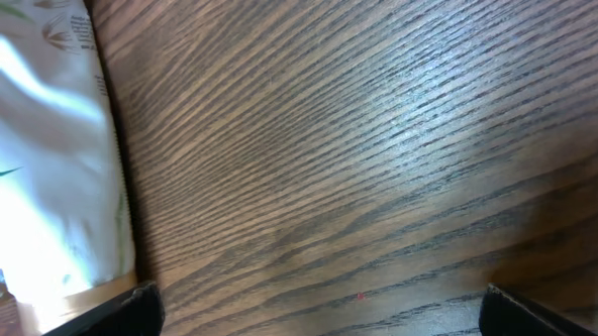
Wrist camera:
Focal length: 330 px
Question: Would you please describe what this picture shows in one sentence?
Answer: A close view of a dark brown wood-grain surface with a white, partly cut-off item that looks like a packet on the left, and dark gripper tips at the bottom corners.

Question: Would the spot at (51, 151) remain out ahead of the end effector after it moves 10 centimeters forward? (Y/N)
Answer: N

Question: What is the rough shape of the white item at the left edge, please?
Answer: Roughly rectangular, with rounded edges

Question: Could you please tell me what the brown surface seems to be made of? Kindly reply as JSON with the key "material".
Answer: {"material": "wood"}

